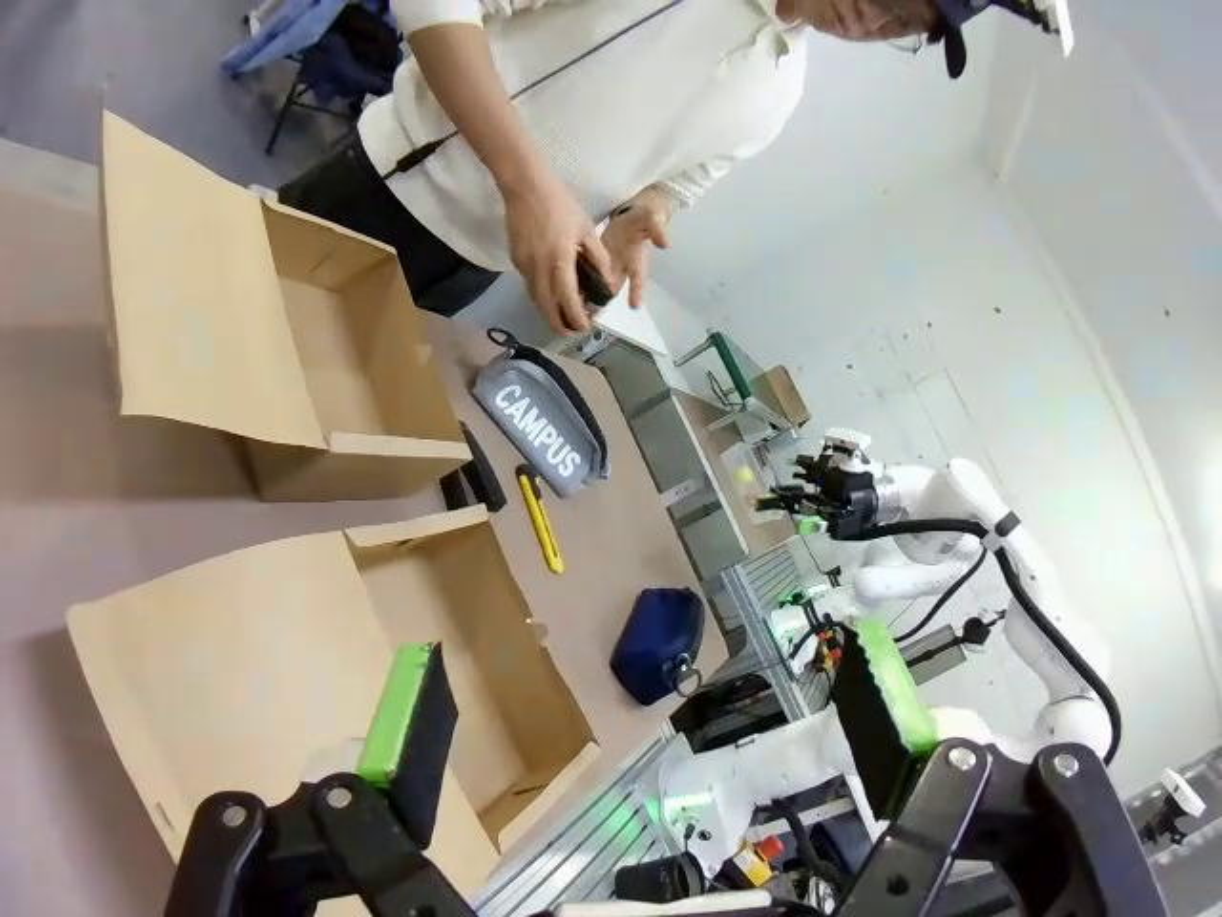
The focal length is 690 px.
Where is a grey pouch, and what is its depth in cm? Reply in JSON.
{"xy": [524, 390], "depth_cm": 89.4}
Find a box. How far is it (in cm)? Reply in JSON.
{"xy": [270, 325], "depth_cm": 45.3}
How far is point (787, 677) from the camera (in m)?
1.64
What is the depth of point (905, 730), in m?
0.10
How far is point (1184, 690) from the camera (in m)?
2.37
